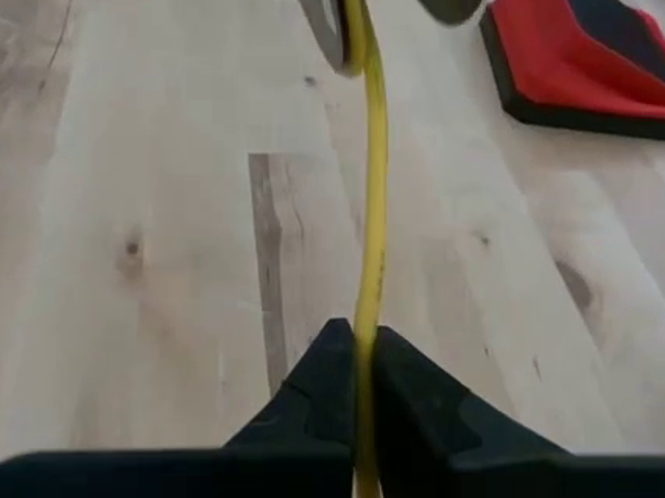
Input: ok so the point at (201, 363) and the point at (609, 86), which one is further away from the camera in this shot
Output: the point at (609, 86)
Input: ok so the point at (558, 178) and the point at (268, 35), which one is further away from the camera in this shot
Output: the point at (268, 35)
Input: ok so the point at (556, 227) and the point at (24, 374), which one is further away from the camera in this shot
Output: the point at (556, 227)
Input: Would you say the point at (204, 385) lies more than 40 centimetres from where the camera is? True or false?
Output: false
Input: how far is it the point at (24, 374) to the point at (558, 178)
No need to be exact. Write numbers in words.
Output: twenty-five centimetres
